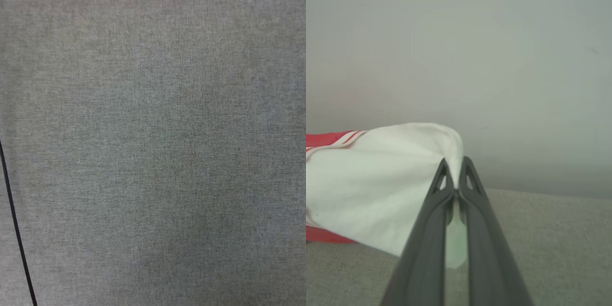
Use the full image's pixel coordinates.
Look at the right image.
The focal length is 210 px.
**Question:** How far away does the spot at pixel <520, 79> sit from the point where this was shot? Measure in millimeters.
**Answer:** 252

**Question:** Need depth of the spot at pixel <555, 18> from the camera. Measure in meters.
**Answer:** 0.204

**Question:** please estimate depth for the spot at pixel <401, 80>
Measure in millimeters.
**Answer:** 266

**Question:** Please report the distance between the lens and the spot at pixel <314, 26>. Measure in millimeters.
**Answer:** 225

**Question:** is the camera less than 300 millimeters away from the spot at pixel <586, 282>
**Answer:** yep

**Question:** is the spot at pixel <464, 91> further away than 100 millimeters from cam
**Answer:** yep

